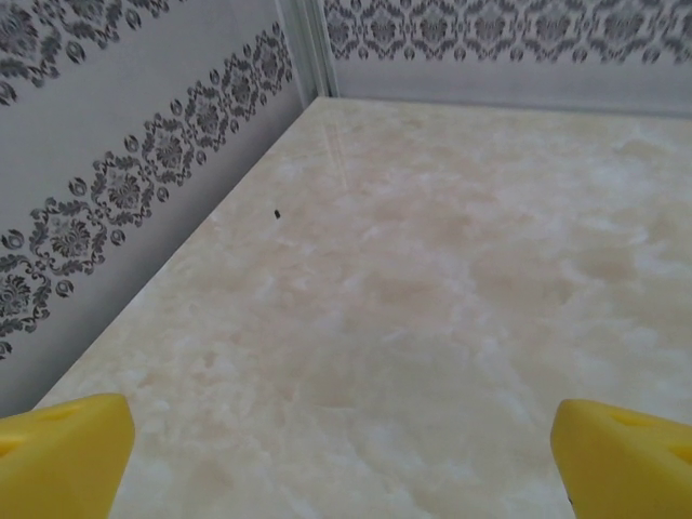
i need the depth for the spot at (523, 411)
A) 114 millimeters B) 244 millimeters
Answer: B
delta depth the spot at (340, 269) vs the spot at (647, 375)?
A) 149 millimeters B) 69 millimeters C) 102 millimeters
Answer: C
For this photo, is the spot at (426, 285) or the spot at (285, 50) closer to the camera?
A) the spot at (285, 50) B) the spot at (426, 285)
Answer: B
